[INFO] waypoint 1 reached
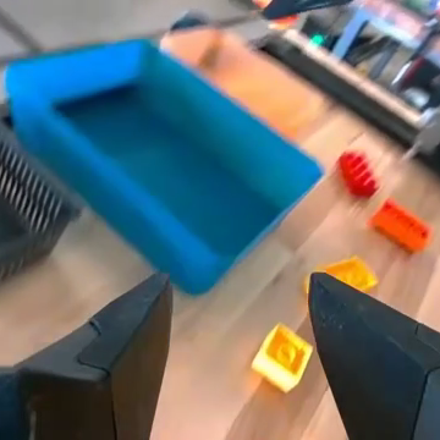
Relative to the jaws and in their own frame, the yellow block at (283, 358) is 2in right, 5in down and 6in forward.
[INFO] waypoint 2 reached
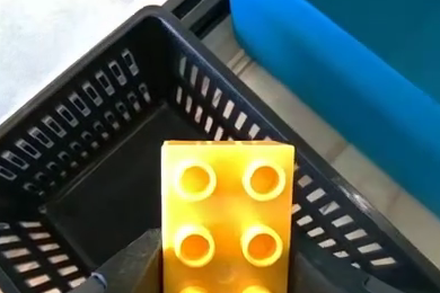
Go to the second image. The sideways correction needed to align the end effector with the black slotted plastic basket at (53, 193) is 3in left.
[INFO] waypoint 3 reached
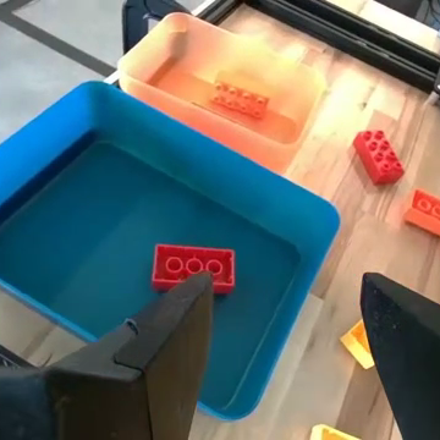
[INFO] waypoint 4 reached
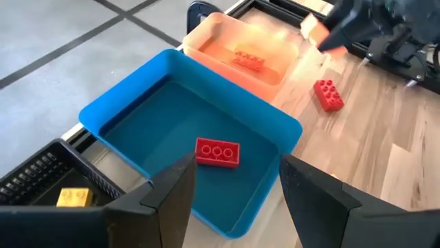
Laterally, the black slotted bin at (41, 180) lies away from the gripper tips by 9in left.
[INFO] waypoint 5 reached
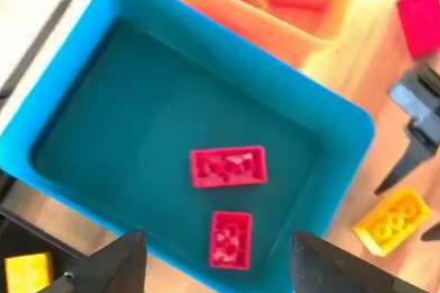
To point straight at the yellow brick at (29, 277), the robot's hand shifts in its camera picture down.
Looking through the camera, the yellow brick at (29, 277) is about 12in away.
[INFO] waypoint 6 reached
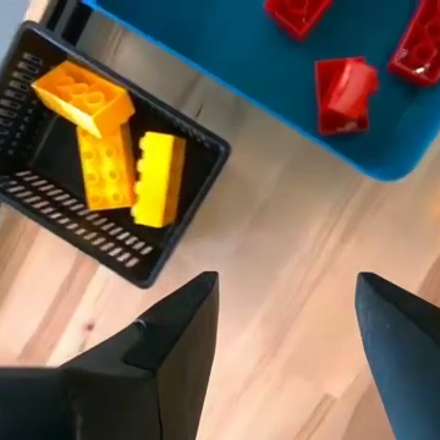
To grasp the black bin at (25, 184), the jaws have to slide left.
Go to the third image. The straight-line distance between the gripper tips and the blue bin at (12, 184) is 12in.
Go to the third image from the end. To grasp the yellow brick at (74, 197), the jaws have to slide left.
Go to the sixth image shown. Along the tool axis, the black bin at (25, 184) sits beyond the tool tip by 7in.
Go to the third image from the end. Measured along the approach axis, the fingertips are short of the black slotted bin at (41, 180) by 6in.
